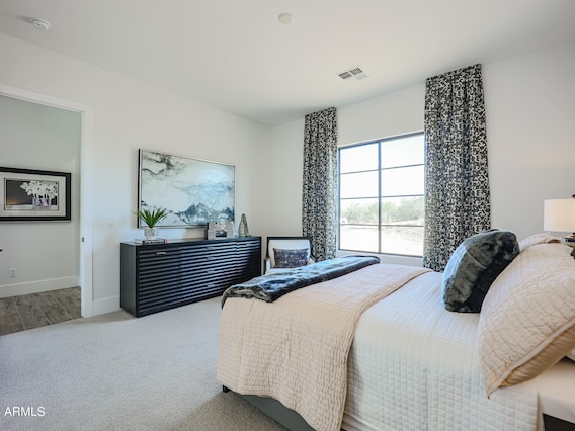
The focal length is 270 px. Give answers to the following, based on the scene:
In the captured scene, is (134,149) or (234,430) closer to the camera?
(234,430)

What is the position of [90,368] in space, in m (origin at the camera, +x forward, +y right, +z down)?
(2.16, -1.52, 1.19)

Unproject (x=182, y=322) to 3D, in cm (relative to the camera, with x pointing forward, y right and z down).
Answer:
(308, -117, 120)

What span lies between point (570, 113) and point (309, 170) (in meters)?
3.21

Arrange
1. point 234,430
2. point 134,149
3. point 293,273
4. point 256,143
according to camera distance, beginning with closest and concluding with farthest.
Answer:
point 234,430 < point 293,273 < point 134,149 < point 256,143

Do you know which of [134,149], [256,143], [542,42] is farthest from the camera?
[256,143]

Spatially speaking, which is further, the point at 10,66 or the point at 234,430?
the point at 10,66

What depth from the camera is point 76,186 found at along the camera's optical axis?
474 centimetres

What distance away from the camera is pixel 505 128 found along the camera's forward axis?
117 inches

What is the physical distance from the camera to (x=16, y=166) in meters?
4.17

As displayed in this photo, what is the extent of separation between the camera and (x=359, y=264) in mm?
2506

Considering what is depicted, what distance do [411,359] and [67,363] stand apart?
2605 millimetres

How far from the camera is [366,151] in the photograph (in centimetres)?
423

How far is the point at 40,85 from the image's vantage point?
2.97 meters

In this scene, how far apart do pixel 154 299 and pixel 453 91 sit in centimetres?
442

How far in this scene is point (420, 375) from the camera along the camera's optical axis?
1072mm

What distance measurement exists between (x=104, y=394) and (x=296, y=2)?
3231 mm

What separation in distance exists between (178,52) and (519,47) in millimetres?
3593

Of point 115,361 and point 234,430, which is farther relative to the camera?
point 115,361

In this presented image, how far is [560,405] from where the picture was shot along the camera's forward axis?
79 cm

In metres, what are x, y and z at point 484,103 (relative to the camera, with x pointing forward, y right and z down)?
(3.08, 2.30, -1.30)

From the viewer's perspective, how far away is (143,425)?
1.57 meters

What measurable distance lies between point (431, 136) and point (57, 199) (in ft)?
18.8
